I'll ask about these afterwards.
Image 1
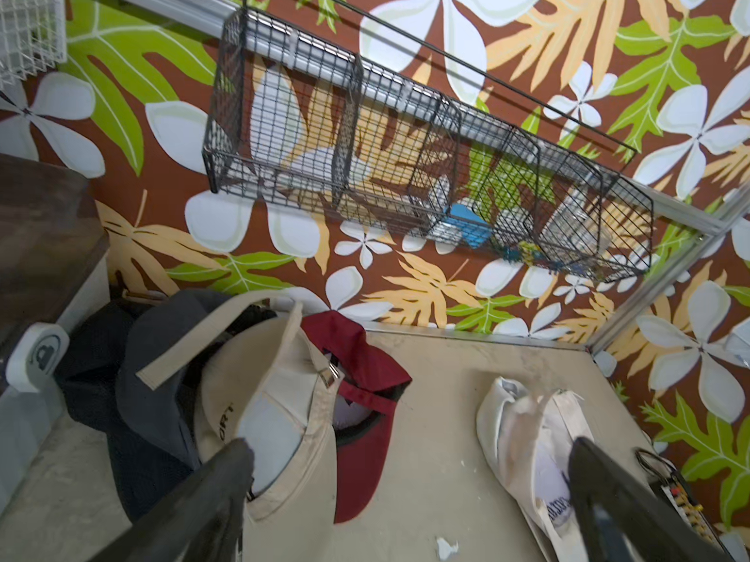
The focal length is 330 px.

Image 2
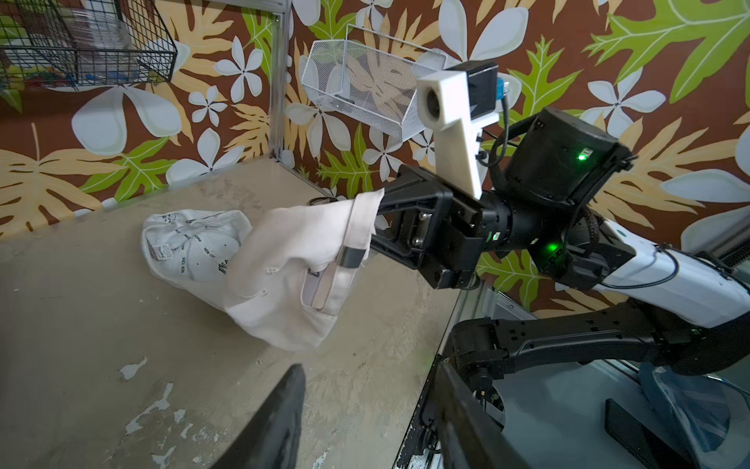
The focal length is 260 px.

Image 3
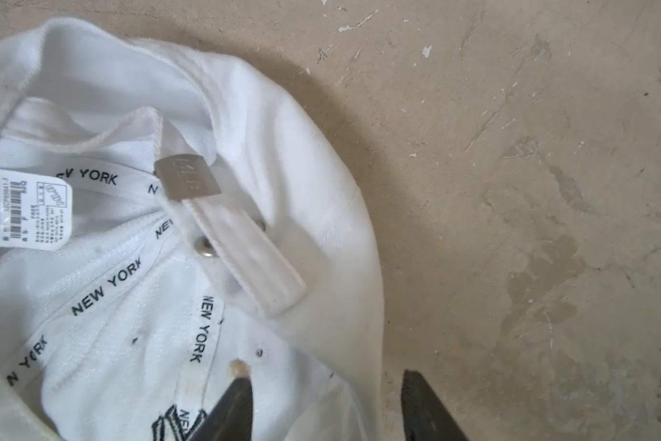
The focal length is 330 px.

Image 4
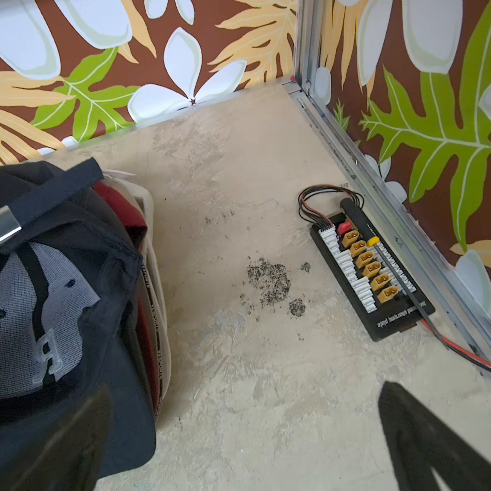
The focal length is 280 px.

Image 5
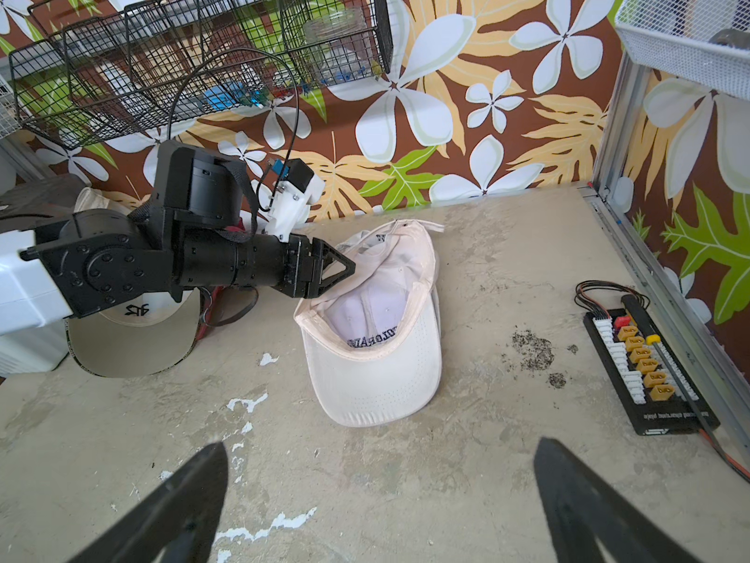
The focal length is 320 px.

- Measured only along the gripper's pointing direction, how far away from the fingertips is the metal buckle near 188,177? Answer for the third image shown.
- Looks like 0.053 m.
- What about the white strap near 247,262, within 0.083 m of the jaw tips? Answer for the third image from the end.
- Yes.
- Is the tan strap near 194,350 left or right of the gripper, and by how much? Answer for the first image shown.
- 0.184 m to the left, approximately.
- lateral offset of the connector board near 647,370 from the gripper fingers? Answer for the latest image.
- It comes to 0.290 m to the right.
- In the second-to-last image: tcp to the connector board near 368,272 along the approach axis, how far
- The connector board near 368,272: 0.193 m.
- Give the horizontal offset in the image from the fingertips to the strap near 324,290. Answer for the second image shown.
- Something like 0.035 m to the left.
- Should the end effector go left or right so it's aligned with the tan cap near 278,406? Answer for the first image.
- Left for the tan cap near 278,406.
